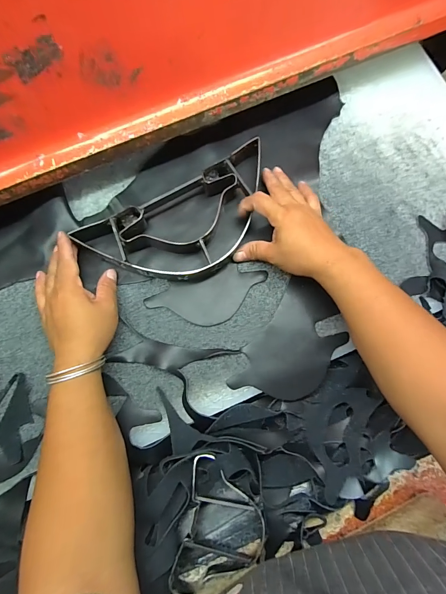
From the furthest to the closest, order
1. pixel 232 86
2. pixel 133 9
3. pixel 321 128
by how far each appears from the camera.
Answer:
pixel 321 128 > pixel 232 86 > pixel 133 9

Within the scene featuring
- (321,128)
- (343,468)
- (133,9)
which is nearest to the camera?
(133,9)

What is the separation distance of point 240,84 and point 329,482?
1.538 ft

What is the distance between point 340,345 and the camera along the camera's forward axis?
0.390 metres

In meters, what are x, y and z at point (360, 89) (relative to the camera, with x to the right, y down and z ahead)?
(0.201, -0.302, 0.481)

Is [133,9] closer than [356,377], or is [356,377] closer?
[133,9]

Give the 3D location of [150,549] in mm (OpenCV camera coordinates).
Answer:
(-77, 270, 326)

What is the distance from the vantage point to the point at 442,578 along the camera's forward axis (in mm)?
197

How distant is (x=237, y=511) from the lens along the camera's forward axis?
361mm

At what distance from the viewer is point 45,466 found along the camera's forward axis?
29.0 centimetres

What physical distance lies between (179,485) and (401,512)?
253mm

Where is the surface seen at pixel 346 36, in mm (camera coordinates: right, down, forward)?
(148, -312, 398)

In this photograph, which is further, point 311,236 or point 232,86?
point 232,86

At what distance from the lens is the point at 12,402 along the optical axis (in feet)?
1.178

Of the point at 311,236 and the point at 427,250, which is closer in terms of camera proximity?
the point at 311,236

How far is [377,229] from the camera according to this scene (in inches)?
16.86

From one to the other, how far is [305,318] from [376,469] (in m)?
0.188

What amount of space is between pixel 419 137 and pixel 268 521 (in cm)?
54.7

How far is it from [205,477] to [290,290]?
0.254 meters

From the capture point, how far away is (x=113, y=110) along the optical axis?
1.166 ft

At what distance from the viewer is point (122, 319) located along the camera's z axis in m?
0.393

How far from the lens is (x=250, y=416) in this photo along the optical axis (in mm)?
374

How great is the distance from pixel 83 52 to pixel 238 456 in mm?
427
